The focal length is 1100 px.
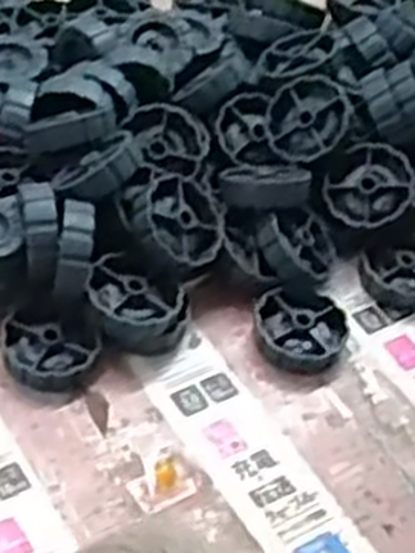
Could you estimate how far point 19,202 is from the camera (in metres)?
0.442

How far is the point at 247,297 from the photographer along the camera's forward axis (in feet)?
1.584

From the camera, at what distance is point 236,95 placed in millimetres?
517

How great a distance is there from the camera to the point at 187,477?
416 millimetres

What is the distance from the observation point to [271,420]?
0.440 m

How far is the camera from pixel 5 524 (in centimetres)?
39.1

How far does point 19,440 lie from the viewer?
16.32 inches

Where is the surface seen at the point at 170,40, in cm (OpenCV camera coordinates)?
(-1.8, -11.5, 54.3)

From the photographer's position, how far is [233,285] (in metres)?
0.481

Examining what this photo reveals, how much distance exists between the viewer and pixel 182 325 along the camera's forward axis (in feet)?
1.493

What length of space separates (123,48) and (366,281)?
6.25 inches

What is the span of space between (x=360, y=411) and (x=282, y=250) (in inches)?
2.99

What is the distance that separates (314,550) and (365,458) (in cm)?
4.7

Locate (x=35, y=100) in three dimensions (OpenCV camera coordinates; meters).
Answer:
(-0.077, -0.079, 0.495)

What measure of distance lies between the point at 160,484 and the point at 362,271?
145 mm

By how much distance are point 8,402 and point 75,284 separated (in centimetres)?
5.3

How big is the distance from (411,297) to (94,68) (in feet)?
0.583

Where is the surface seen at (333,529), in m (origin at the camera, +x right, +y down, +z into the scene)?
(0.047, 0.095, 0.410)
